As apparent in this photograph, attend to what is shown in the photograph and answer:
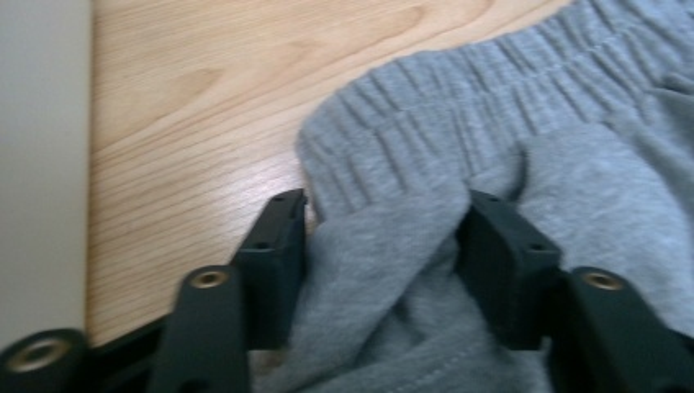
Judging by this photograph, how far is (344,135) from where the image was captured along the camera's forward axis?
103mm

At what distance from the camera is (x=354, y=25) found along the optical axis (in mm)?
139

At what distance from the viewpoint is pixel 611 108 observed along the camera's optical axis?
0.357 feet

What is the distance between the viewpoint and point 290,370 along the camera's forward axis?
8.0 centimetres

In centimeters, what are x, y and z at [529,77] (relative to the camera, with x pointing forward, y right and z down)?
(11.5, 5.9, -3.9)

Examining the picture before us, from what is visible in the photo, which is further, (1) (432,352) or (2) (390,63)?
(2) (390,63)

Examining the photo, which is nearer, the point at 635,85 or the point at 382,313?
the point at 382,313

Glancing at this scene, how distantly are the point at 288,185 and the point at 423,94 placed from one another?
0.162 feet

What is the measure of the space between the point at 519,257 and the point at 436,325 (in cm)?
2.7

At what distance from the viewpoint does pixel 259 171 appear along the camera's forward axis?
0.119m

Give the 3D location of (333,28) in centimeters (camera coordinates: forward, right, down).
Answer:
(13.8, -0.6, -6.6)

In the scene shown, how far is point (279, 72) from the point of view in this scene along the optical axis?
0.131 m

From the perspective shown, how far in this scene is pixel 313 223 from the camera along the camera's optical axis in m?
0.097

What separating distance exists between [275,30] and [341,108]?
0.056m

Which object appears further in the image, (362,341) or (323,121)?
(323,121)

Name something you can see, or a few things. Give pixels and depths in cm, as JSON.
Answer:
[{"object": "grey cloth", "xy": [385, 246], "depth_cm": 8.6}]

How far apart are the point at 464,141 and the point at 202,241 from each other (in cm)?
8.5

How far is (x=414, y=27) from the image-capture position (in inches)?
5.48
